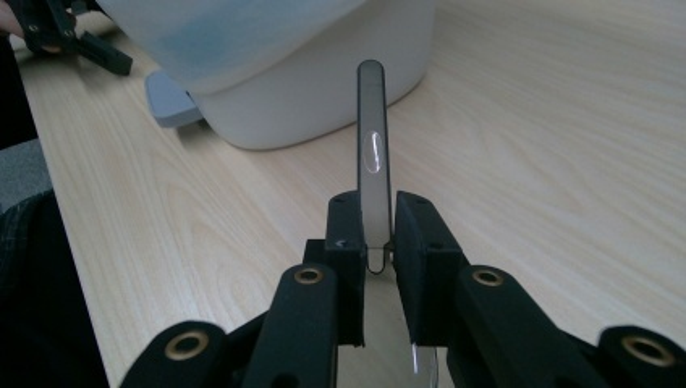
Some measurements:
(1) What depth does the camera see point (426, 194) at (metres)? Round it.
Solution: Point (426, 194) sits about 0.21 m away.
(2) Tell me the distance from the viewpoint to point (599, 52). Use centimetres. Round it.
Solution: 26 cm.
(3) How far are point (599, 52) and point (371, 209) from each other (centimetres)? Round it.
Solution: 27 cm
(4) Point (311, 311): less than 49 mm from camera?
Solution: Nope.
